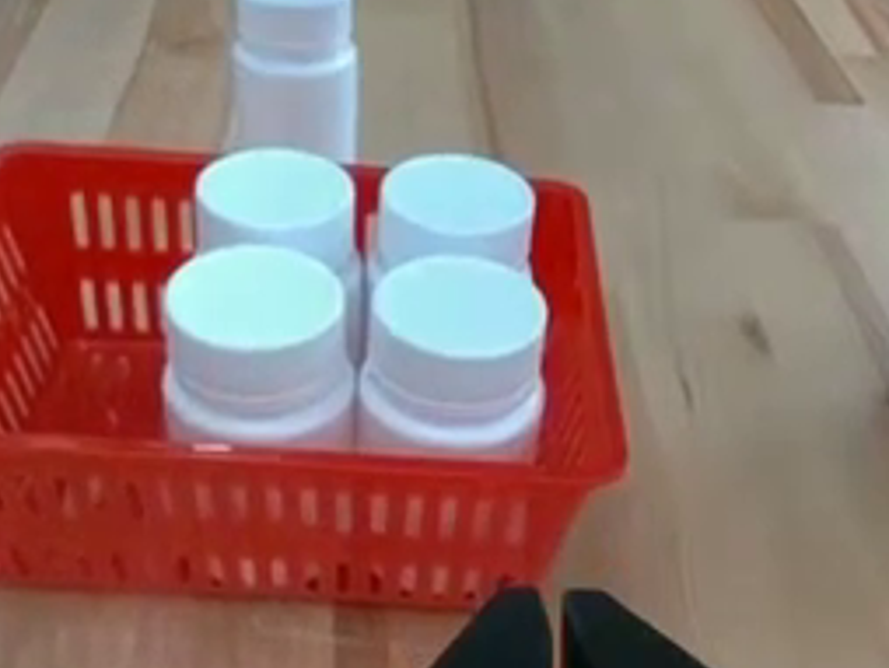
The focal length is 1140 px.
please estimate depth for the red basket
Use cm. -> 27.8
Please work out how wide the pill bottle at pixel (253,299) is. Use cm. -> 3.3
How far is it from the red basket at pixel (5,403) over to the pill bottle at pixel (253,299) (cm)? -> 8.9
